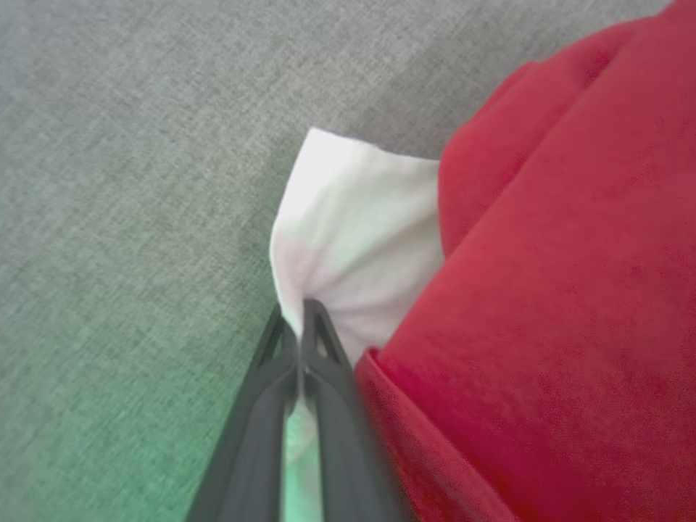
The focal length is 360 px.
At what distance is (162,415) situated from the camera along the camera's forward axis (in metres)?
0.099

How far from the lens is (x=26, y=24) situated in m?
0.094

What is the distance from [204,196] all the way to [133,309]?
0.130ft

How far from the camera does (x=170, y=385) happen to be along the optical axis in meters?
0.100

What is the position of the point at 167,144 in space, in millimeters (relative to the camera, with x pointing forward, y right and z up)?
(101, -55, 35)

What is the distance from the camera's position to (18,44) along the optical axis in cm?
9.3

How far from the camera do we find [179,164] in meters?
0.102

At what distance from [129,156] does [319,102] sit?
61mm

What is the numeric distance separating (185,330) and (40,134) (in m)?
0.074

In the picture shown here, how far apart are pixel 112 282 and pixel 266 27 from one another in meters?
0.093

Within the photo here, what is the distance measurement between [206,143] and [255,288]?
0.047m

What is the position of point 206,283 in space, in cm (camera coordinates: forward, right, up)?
(10.2, -4.2, -0.7)

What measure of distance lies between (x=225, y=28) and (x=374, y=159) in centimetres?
6.5

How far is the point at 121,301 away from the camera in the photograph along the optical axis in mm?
97

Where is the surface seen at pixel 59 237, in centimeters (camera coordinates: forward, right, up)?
(9.4, -8.5, 0.7)

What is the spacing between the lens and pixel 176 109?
0.102 metres

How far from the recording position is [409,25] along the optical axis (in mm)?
120

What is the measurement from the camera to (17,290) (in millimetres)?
91
